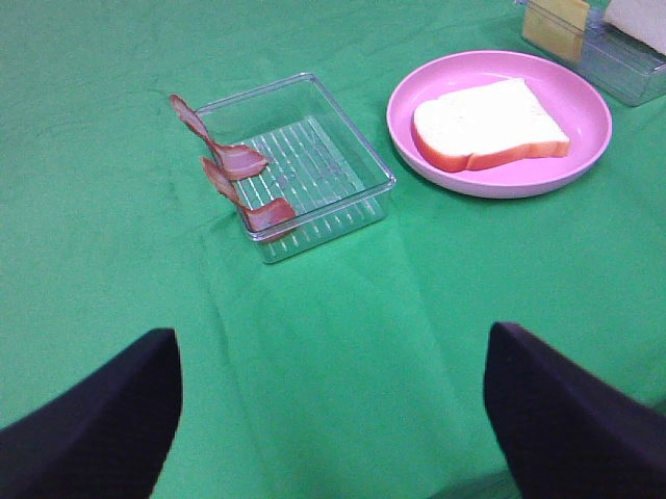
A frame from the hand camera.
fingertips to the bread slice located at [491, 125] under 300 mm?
no
